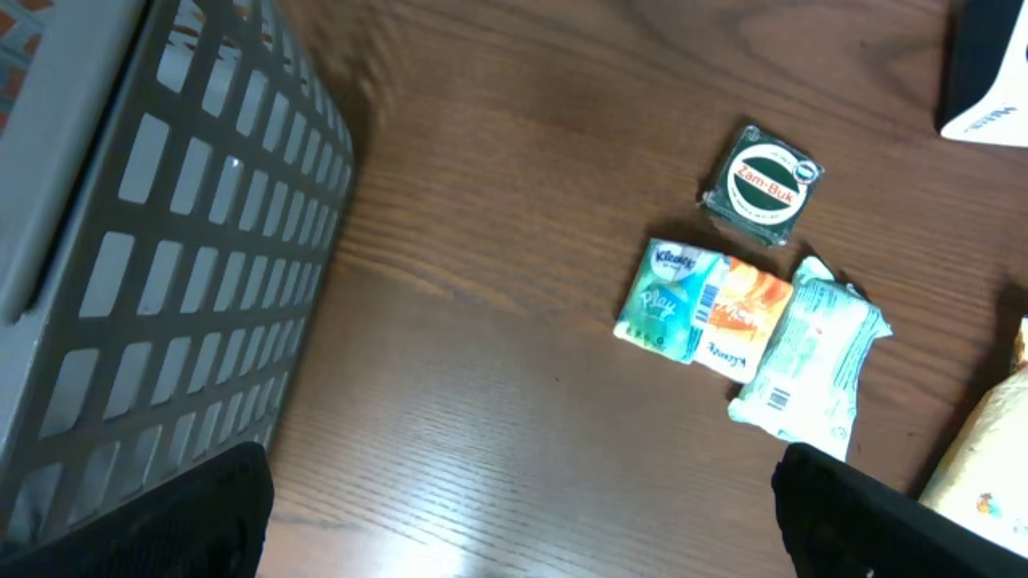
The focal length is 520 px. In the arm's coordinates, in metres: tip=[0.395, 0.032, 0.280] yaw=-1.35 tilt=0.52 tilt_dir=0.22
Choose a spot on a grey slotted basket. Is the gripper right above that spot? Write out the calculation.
Grey slotted basket: pixel (195, 243)
Going straight down, the gripper lands at: (516, 361)
Error right in the image ≈ -0.122 m
Error up in the image ≈ 0.057 m
Image right, in the arm's axes = (cos(yaw), sin(yaw)) = (cos(-1.35), sin(-1.35)) = (0.219, -0.976)
Image up, in the arm's axes = (-sin(yaw), cos(yaw)) = (0.976, 0.219)
Move = error right × image right + error up × image up = -0.122 × (0.219, -0.976) + 0.057 × (0.976, 0.219) = (0.029, 0.132) m
Goal = tip + move = (0.395, 0.032) + (0.029, 0.132) = (0.424, 0.164) m
Distance to move = √(0.029² + 0.132²) = 0.135 m
Lined up (within 0.02 m)? 0.135 ≥ 0.02, so no
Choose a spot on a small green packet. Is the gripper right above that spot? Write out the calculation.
Small green packet: pixel (768, 175)
Going straight down, the gripper lands at: (516, 361)
Error right in the image ≈ 0.174 m
Error up in the image ≈ 0.130 m
Image right, in the arm's axes = (cos(yaw), sin(yaw)) = (cos(-1.35), sin(-1.35)) = (0.219, -0.976)
Image up, in the arm's axes = (-sin(yaw), cos(yaw)) = (0.976, 0.219)
Move = error right × image right + error up × image up = 0.174 × (0.219, -0.976) + 0.130 × (0.976, 0.219) = (0.165, -0.141) m
Goal = tip + move = (0.395, 0.032) + (0.165, -0.141) = (0.560, -0.109) m
Distance to move = √(0.165² + (-0.141)²) = 0.217 m
Lined up (within 0.02 m)? 0.217 ≥ 0.02, so no
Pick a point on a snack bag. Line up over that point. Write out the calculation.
Snack bag: pixel (755, 294)
Going straight down, the gripper lands at: (516, 361)
Error right in the image ≈ 0.161 m
Error up in the image ≈ 0.048 m
Image right, in the arm's axes = (cos(yaw), sin(yaw)) = (cos(-1.35), sin(-1.35)) = (0.219, -0.976)
Image up, in the arm's axes = (-sin(yaw), cos(yaw)) = (0.976, 0.219)
Move = error right × image right + error up × image up = 0.161 × (0.219, -0.976) + 0.048 × (0.976, 0.219) = (0.082, -0.147) m
Goal = tip + move = (0.395, 0.032) + (0.082, -0.147) = (0.477, -0.115) m
Distance to move = √(0.082² + (-0.147)²) = 0.168 m
Lined up before the move (within 0.02 m)? 0.168 ≥ 0.02, so no
